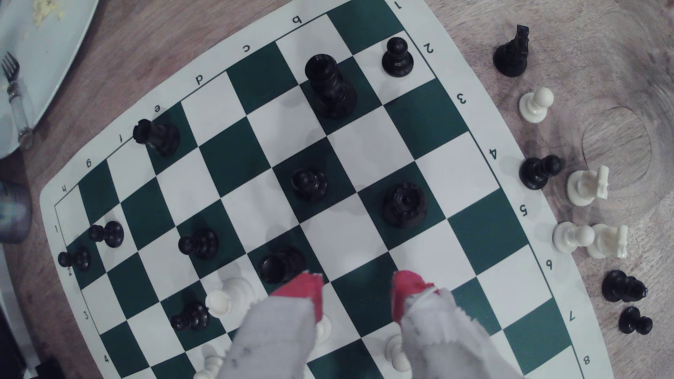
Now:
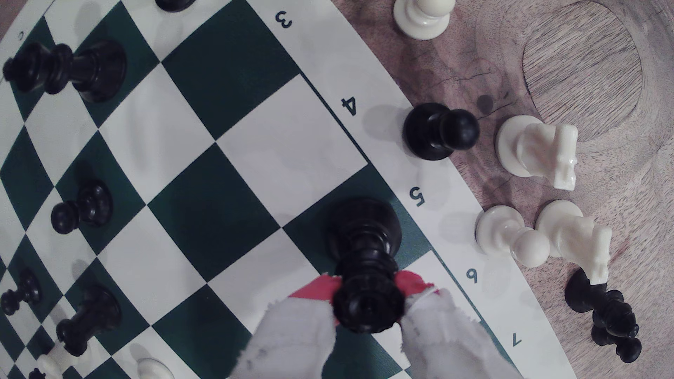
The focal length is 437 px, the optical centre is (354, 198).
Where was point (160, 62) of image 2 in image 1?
[382, 105]
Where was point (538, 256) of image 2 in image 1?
[588, 238]
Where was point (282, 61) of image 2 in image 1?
[458, 122]
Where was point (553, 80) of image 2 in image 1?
[598, 153]
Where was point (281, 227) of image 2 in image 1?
[445, 218]
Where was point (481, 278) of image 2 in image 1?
[554, 267]
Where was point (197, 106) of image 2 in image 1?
[404, 137]
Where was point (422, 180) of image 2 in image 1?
[527, 201]
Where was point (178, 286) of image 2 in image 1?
[364, 251]
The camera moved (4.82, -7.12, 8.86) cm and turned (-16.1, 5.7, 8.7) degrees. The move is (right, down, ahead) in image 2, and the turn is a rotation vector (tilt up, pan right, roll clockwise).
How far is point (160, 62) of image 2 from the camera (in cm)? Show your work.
Same point in image 1: (382, 105)
Lens distortion: too large to triangulate
Estimated depth ≈ 13.3 cm
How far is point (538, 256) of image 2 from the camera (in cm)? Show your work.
Same point in image 1: (588, 238)
Lens distortion: too large to triangulate
Estimated depth ≈ 11.8 cm
